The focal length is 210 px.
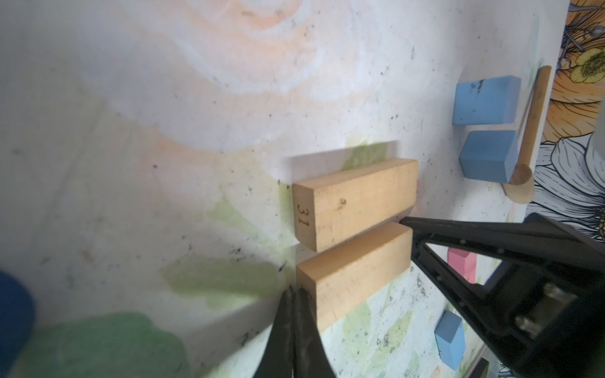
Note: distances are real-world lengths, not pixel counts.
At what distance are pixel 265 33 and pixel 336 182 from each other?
5.6 cm

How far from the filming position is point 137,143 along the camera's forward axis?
0.191ft

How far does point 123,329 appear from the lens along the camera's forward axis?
2.48 inches

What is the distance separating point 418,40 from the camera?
12.5 cm

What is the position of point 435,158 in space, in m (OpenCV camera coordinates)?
(0.106, -0.016, 0.160)

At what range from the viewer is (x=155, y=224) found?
6.4 cm

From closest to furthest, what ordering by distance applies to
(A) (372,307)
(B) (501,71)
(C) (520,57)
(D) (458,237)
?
(D) (458,237), (A) (372,307), (B) (501,71), (C) (520,57)

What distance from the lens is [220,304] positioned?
7.9cm

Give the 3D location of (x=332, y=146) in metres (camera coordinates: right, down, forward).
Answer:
(0.017, -0.015, 0.098)

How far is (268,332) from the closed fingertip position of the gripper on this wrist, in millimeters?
16

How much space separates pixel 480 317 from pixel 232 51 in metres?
0.169

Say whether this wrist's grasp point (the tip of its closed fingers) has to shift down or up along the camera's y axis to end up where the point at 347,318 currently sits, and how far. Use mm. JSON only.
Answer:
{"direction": "down", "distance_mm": 26}

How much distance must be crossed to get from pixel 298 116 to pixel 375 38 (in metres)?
0.059

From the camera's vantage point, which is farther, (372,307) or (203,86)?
(372,307)

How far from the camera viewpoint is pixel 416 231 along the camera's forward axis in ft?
0.436

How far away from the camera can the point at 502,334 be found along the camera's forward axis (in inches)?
4.28

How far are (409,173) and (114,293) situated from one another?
0.425ft

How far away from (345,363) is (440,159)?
15.1 cm

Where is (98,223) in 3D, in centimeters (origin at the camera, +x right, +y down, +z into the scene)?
(-5.2, 1.0, 5.6)

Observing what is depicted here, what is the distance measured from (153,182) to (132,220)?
0.038ft

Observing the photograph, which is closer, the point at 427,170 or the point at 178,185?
the point at 178,185

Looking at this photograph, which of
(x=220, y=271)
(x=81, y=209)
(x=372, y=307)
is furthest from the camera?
(x=372, y=307)

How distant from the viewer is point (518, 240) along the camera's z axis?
0.106 meters

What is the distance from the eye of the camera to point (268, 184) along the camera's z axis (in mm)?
83

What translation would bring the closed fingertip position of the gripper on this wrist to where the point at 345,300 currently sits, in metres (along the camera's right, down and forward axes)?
(0.025, 0.001, 0.005)

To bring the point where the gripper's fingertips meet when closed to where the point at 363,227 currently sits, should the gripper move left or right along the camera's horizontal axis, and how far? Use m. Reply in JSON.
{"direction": "right", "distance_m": 0.032}
